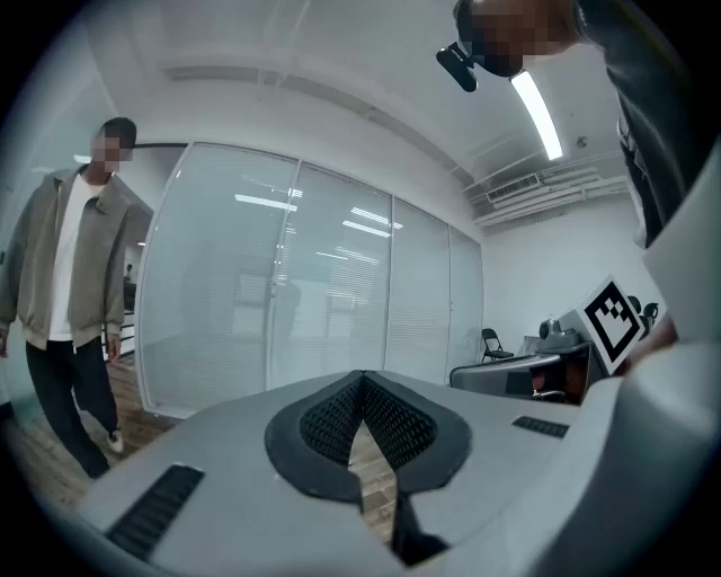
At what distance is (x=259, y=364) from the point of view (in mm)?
1139

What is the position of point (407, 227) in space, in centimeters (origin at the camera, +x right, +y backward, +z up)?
(54.7, -195.5, 73.6)

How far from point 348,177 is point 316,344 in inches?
66.43

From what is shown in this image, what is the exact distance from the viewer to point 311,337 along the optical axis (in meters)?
1.357

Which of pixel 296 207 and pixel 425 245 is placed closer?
pixel 296 207

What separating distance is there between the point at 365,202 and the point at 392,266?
0.754 m

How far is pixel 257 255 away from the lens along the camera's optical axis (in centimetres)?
119.6

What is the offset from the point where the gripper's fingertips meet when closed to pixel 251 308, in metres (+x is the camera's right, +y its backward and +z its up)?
(-0.841, -1.041, -0.102)

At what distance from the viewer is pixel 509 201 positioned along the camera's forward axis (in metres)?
2.077

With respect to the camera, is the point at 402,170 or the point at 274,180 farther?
the point at 402,170

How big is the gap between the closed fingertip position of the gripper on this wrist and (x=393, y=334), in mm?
1714

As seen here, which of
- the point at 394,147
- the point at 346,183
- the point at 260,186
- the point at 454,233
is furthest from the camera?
the point at 454,233

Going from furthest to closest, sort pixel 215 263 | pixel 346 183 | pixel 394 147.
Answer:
pixel 394 147 > pixel 346 183 > pixel 215 263

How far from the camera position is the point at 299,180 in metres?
1.388

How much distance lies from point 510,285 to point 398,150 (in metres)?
2.933

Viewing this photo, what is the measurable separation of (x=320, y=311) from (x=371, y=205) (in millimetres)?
1231

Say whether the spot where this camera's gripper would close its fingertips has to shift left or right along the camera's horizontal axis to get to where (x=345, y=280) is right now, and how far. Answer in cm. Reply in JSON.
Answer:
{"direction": "left", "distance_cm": 16.0}

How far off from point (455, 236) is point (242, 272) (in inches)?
112.21

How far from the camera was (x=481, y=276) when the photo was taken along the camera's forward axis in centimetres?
280.4

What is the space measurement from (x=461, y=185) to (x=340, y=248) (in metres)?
3.030

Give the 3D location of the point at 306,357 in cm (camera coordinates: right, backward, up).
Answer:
(-45.9, -132.3, -58.5)

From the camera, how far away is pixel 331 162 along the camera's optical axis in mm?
1543

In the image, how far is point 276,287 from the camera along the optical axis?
125.4cm

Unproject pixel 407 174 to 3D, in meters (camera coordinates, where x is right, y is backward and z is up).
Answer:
(0.627, -2.063, 1.580)

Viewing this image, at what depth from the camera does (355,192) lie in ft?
5.468

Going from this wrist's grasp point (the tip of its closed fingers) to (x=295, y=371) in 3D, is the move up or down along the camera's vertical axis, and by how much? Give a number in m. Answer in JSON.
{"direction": "down", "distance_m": 0.636}

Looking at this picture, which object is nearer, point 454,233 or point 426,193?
point 426,193
